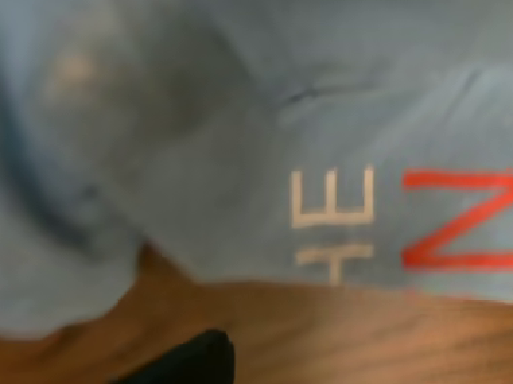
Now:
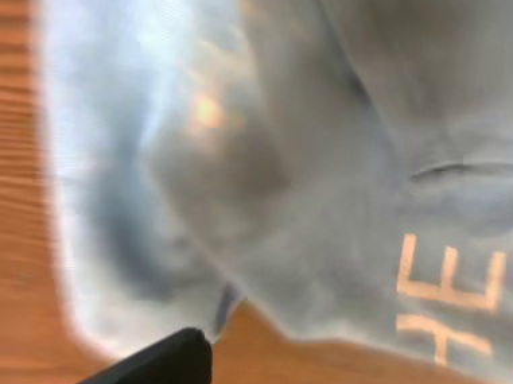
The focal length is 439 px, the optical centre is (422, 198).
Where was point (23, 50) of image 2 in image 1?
out of view
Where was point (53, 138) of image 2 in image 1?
out of view
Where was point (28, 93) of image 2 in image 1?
out of view
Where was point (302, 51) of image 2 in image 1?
out of view
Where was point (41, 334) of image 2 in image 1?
out of view
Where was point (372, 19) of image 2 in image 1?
out of view
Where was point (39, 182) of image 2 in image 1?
out of view
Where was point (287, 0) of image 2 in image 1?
out of view
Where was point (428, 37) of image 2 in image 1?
out of view
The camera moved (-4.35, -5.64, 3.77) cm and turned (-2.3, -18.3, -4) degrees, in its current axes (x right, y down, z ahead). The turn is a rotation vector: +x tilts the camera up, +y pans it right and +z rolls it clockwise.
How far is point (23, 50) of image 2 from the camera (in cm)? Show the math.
Match in image 1: out of view, so can't triangulate
Depth ≈ 13.4 cm
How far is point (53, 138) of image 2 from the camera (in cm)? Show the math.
Match in image 1: out of view, so can't triangulate
Depth ≈ 14.6 cm
